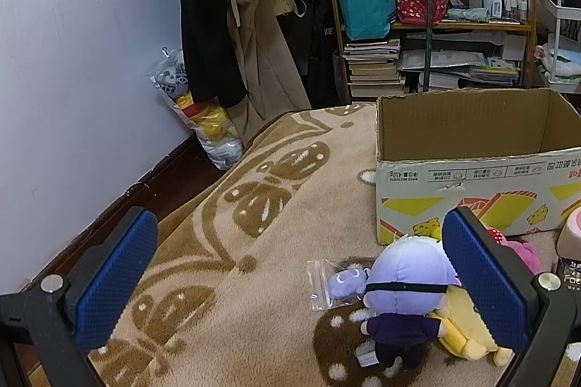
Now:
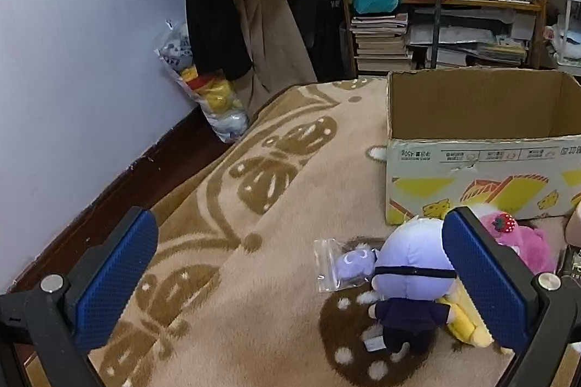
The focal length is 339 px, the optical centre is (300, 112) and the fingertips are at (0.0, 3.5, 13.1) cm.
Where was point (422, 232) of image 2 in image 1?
[410, 250]
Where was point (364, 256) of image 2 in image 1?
[356, 275]
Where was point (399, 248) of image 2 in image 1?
[389, 265]
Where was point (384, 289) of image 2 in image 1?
[375, 306]
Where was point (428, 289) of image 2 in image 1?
[418, 304]
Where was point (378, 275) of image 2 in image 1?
[370, 292]
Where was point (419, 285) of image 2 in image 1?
[409, 300]
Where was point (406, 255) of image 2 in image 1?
[396, 271]
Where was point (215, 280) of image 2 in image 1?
[210, 301]
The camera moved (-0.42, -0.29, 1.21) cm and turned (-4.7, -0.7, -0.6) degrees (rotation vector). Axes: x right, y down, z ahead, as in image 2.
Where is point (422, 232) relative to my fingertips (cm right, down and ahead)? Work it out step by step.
In image 1: (410, 250)
Lens distortion: too large to triangulate
Depth ≈ 23.4 cm
Right of the camera ≈ 9.2 cm
Down from the camera ≈ 9.1 cm
From the fingertips = (right, down, depth) − fingertips = (9.2, 9.1, 23.4) − (0.0, 3.5, 13.1) = (9.2, 5.6, 10.3) cm
Between the fingers? no
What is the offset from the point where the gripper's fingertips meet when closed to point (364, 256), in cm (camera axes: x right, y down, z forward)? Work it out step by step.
In image 1: (356, 275)
Lens distortion: too large to triangulate
Depth ≈ 30.3 cm
Right of the camera ≈ 6.2 cm
Down from the camera ≈ 13.9 cm
From the fingertips = (right, down, depth) − fingertips = (6.2, 13.9, 30.3) − (0.0, 3.5, 13.1) = (6.2, 10.4, 17.2) cm
Between the fingers? no
